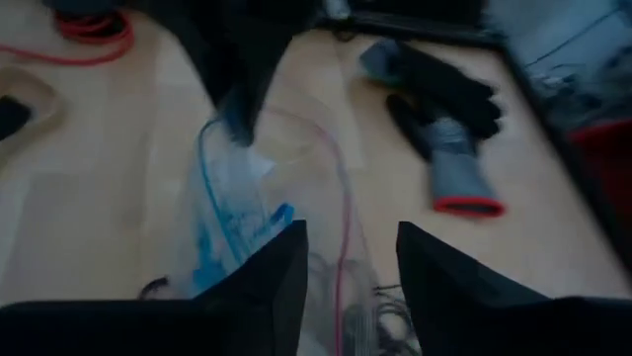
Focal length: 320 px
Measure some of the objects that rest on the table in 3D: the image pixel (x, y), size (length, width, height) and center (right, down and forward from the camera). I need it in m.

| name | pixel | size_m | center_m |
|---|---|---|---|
| gray black work glove | [459, 187] | [0.173, 0.086, 0.028] | [0.152, -0.031, 0.379] |

